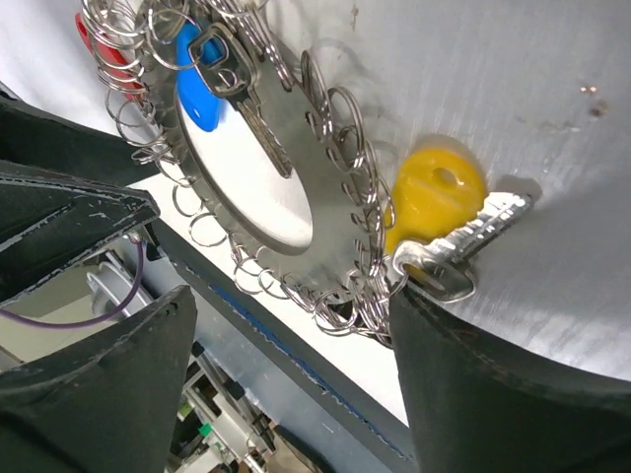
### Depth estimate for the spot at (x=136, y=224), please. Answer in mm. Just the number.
197

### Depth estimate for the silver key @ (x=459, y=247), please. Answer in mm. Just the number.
114

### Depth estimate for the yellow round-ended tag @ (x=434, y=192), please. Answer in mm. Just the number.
108

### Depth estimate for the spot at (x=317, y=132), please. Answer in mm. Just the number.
118

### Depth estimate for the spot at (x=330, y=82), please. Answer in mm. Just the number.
106

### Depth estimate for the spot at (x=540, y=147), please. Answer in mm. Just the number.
82

